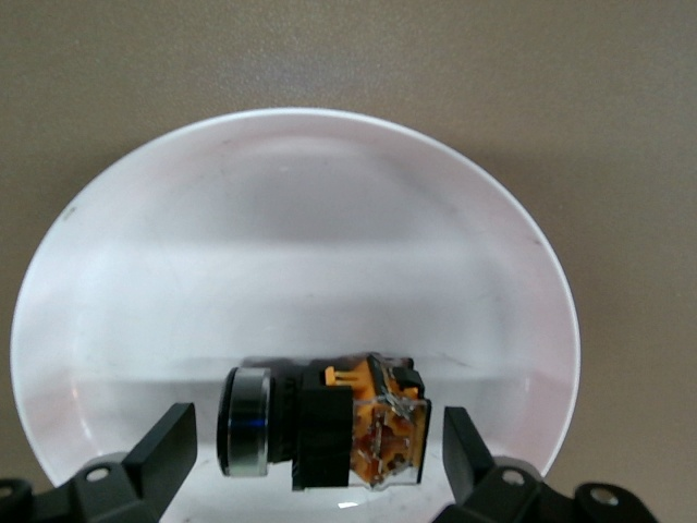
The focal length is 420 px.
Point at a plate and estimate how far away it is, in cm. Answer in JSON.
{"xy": [269, 233], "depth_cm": 14.0}
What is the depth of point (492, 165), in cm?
14.0
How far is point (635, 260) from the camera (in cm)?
15.3
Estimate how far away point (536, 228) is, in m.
0.125
